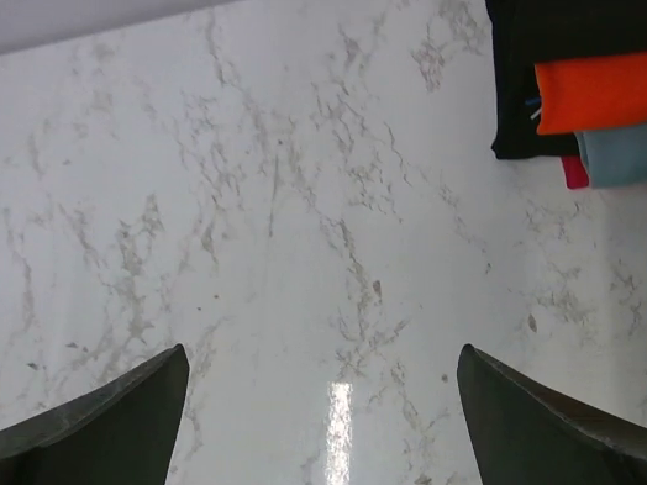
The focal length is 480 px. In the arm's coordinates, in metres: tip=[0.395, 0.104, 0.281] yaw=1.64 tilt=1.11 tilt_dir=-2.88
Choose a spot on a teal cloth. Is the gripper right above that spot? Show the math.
Teal cloth: at (638, 153)
Spot straight below the gripper: (444, 381)
Error right in the image ≈ 0.139 m
Error up in the image ≈ 0.137 m
Image right, in the arm's axes = (cos(yaw), sin(yaw)) = (cos(1.64), sin(1.64)) = (-0.069, 0.998)
Image up, in the arm's axes = (-sin(yaw), cos(yaw)) = (-0.998, -0.069)
Move = error right × image right + error up × image up = 0.139 × (-0.069, 0.998) + 0.137 × (-0.998, -0.069) = (-0.146, 0.129) m
New position = tip + move = (0.395, 0.104) + (-0.146, 0.129) = (0.249, 0.233) m
Distance to move = √((-0.146)² + 0.129²) = 0.195 m
Lined up (within 0.02 m)? 0.195 ≥ 0.02, so no
